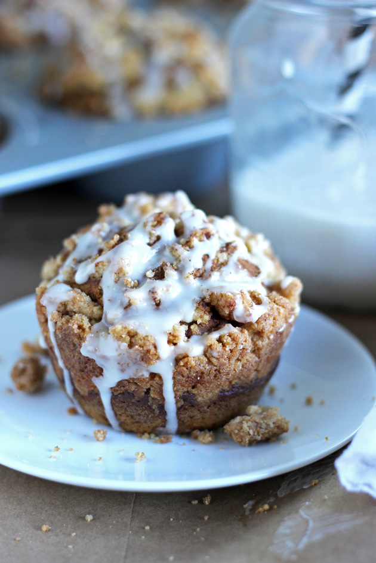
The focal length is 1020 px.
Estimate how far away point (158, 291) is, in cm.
30.6
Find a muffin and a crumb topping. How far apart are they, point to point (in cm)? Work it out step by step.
Muffin: at (165, 314), depth: about 30.5 cm
Crumb topping: at (28, 374), depth: about 34.1 cm
Difference in the image plane: about 5.1 cm
Depth difference = 34.1 - 30.5 = 3.6 cm
Total distance = sqrt(difference in the image plane^2 + depth difference^2) = sqrt(5.1^2 + 3.6^2) = 6.2 cm
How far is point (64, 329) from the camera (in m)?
0.312
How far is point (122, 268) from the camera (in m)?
0.311
